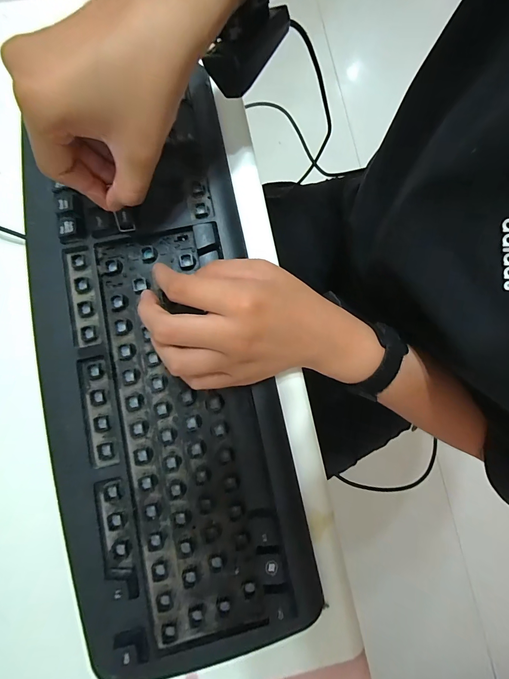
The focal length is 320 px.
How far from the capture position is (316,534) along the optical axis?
257mm

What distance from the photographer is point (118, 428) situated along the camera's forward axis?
0.251 meters

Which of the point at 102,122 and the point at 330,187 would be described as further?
the point at 330,187

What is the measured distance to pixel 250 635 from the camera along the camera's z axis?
0.238m

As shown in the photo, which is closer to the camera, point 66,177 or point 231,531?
point 66,177

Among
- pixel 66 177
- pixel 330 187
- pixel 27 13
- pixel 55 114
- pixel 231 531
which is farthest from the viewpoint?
pixel 330 187

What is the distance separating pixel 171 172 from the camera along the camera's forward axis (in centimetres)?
25.6

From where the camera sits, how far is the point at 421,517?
3.552ft

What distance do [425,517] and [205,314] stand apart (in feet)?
3.949

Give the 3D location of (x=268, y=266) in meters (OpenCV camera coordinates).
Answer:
(0.010, -0.053, 0.223)

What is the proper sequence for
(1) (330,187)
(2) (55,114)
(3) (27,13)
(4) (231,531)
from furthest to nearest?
(1) (330,187), (3) (27,13), (4) (231,531), (2) (55,114)

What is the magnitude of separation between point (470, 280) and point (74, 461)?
11.94 inches

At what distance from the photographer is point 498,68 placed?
16.0cm

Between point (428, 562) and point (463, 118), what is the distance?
123.3 cm

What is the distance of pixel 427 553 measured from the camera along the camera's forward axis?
1.044 meters

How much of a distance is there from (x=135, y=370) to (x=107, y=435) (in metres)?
0.049

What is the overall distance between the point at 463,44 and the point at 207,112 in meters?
0.183

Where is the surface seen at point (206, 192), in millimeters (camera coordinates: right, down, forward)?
(-39, -124, 260)

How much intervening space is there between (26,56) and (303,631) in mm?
370

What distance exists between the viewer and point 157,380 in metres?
0.252

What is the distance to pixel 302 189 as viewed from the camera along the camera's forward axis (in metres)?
0.521

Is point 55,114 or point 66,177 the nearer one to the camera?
point 55,114

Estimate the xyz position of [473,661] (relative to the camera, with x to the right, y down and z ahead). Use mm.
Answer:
(584, 838, 935)
